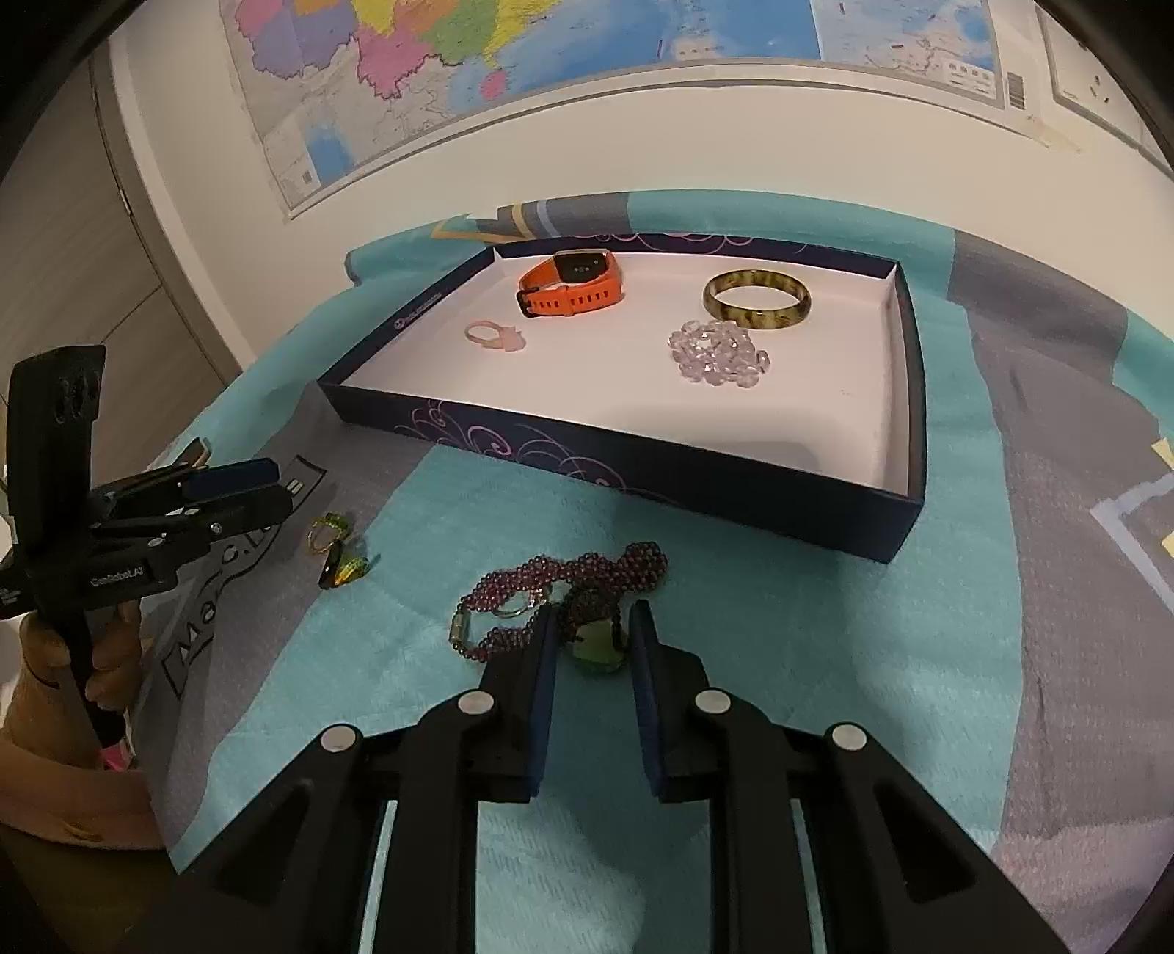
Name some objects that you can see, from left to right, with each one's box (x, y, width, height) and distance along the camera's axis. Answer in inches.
dark red beaded necklace: [450, 542, 218, 121], 5.5 in
pink hair tie: [464, 320, 62, 32], 9.6 in
orange smartwatch: [517, 250, 106, 68], 11.4 in
clear crystal bead bracelet: [668, 320, 102, 68], 7.6 in
green patterned bangle: [703, 269, 109, 61], 8.0 in

